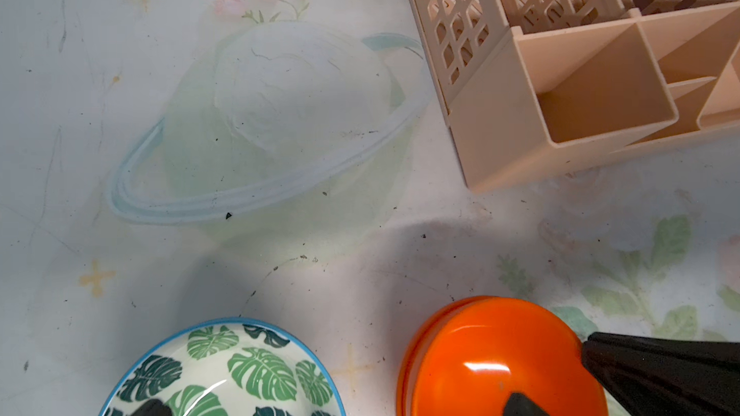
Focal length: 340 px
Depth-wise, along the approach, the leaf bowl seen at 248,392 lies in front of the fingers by 74 mm.
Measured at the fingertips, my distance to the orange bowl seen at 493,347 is 159 mm.
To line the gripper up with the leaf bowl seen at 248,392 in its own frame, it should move 53 mm to the left and 102 mm down.
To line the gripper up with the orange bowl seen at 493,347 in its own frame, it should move 99 mm to the right and 85 mm down.
